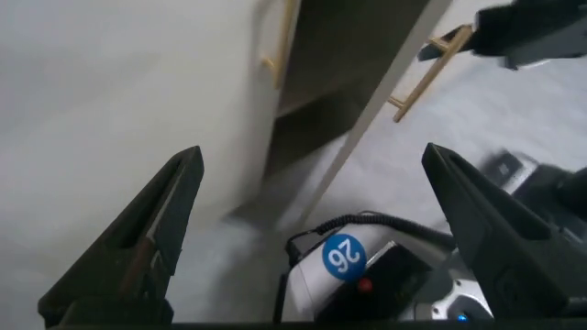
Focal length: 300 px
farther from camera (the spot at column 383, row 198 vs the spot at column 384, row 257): the spot at column 383, row 198
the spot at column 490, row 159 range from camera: 116.0 cm
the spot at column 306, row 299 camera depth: 55.2 cm
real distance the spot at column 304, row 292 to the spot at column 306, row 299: 1.2 cm
